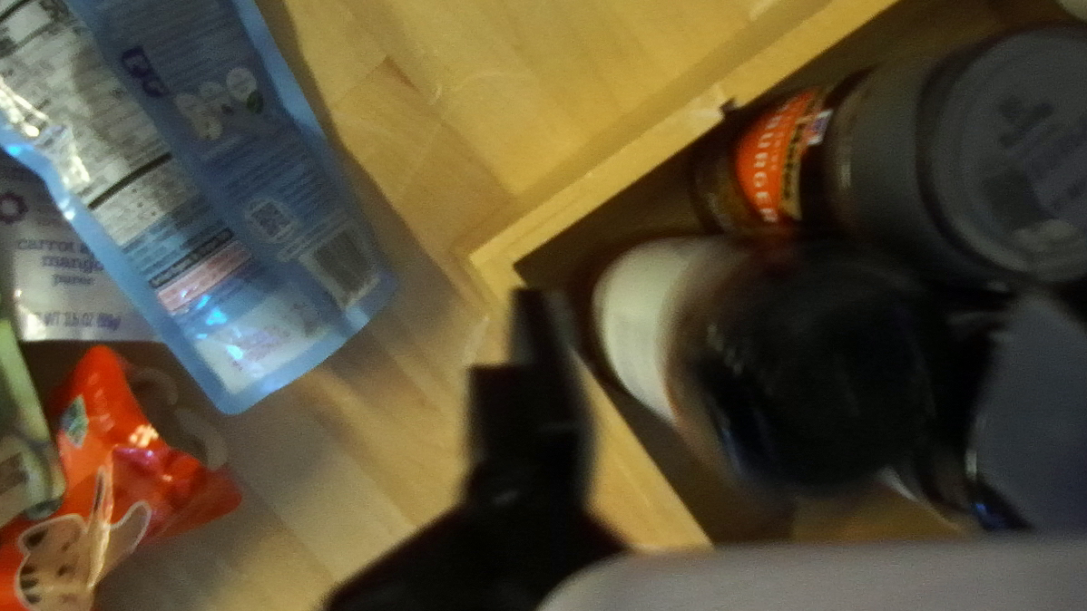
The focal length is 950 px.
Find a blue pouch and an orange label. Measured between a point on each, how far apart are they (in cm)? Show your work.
Blue pouch: at (168, 142), depth ≈ 22.6 cm
Orange label: at (778, 164), depth ≈ 20.2 cm
Offset across the image ≈ 13.6 cm
Depth offset = 22.6 − 20.2 = 2.4 cm
Total distance = √(offset across the image² + depth offset²) = √(13.6² + 2.4²) = 13.8 cm
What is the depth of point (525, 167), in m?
0.272
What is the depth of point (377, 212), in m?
0.271
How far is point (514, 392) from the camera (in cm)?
14.2
